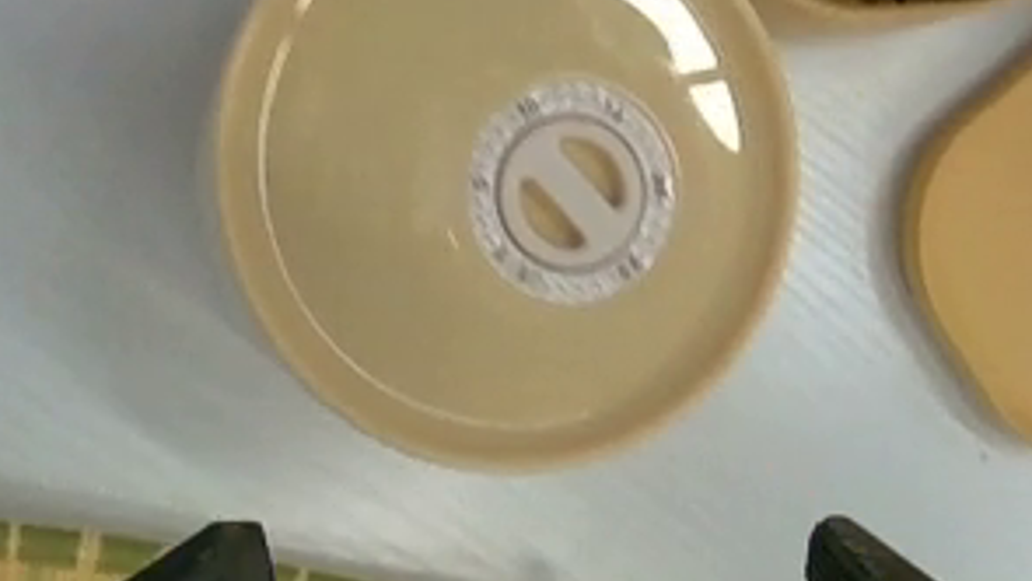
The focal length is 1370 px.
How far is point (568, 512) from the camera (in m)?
0.340
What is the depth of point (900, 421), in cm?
36.5
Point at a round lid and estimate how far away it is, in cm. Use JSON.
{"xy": [505, 131], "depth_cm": 25.7}
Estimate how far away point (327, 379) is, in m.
0.247
